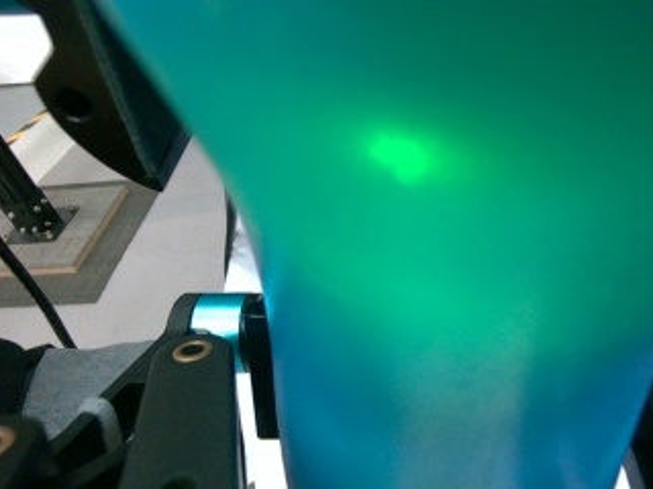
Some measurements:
**Question:** how far away is pixel (x=337, y=373) from the camera in this shot
A) 0.060 meters
B) 0.014 meters
C) 0.029 meters
**Answer:** A) 0.060 meters

**Question:** Pixel (x=239, y=322) is how far from pixel (x=337, y=373)?
A) 0.034 meters
B) 0.016 meters
**Answer:** A) 0.034 meters

**Question:** Looking at this photo, would you say pixel (x=88, y=361) is nearer to the camera than pixel (x=184, y=357)?
A) No
B) Yes
**Answer:** A) No

**Question:** From this vantage point, how far off is pixel (x=158, y=426)?
A) 0.111 meters
B) 0.059 meters
**Answer:** B) 0.059 meters

**Question:** For my depth test, please say which of pixel (x=368, y=392) and pixel (x=239, y=322) is the farther object.
A) pixel (x=368, y=392)
B) pixel (x=239, y=322)
**Answer:** B) pixel (x=239, y=322)

**Question:** Tell me the distance from the viewpoint to pixel (x=139, y=274).
A) 1.298 meters
B) 2.308 meters
**Answer:** A) 1.298 meters

